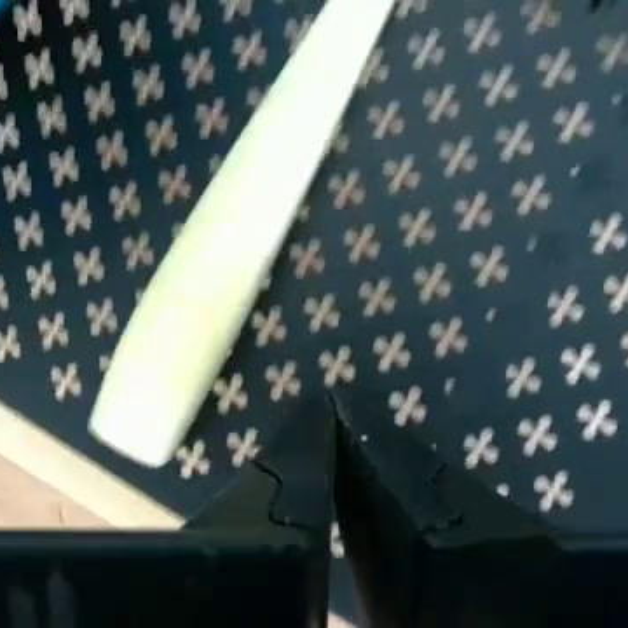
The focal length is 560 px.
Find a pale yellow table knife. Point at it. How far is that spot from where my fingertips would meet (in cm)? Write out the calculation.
Where the fingertips would meet: pixel (325, 412), depth ≈ 10.9 cm
Pale yellow table knife: pixel (201, 295), depth ≈ 10.9 cm
Ahead = object depth − fingertip depth = 10.9 − 10.9 = 0.0 cm
Right of the fingertips ≈ -2.4 cm
Down from the fingertips ≈ -2.3 cm
Total distance = √(ahead² + right² + down²) = √(0.0² + (-2.4)² + (-2.3)²) = 3.3 cm
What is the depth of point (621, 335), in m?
0.107
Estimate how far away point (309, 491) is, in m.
0.066
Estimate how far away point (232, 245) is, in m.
0.109
